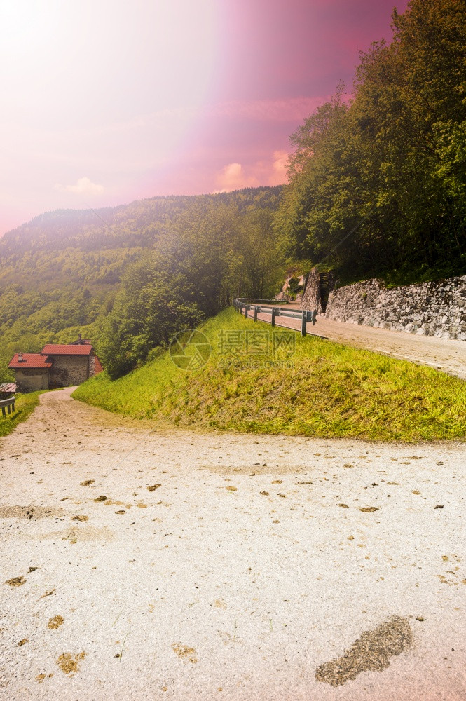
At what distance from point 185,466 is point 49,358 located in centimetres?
7874

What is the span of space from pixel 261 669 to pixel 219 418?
898 cm

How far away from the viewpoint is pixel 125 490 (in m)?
5.91

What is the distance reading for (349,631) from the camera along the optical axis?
9.12ft

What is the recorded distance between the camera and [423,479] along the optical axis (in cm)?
539

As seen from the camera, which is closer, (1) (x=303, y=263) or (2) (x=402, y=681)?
(2) (x=402, y=681)

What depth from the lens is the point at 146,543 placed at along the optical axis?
163 inches

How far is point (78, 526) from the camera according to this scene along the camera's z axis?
4.66 m

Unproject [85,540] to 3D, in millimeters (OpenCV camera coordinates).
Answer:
(-1916, 2468, 4273)

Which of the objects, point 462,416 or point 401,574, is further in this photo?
point 462,416

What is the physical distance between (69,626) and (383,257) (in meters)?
28.4

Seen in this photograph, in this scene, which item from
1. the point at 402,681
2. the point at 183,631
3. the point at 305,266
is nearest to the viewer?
the point at 402,681

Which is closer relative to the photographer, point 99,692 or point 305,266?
point 99,692

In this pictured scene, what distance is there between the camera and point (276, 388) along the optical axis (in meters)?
11.2

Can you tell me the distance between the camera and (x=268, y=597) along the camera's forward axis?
3.20 meters

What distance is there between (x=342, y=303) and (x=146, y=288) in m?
19.0

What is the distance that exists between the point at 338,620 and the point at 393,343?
13.0m

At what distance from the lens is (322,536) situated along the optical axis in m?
4.07

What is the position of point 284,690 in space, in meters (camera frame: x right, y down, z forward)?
(0.37, 2.46, 2.38)

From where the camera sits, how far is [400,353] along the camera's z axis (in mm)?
11562

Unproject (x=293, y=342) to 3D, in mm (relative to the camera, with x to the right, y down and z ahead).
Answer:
(2622, -347, 14117)

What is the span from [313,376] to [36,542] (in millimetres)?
8519

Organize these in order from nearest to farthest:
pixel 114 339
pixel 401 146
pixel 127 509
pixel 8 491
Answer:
pixel 127 509 → pixel 8 491 → pixel 401 146 → pixel 114 339
